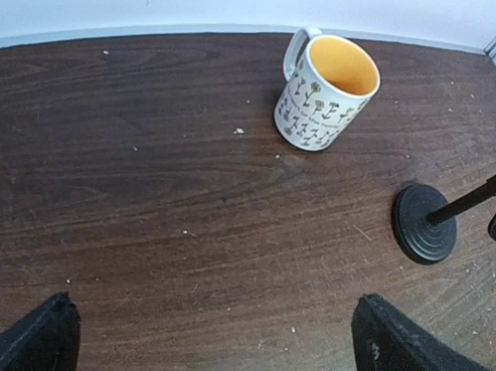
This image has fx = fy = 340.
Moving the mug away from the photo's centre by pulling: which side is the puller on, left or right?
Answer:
right
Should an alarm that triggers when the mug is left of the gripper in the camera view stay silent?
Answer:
yes
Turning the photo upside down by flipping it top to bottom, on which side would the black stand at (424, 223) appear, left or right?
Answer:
right
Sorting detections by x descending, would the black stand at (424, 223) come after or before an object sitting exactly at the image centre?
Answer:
before
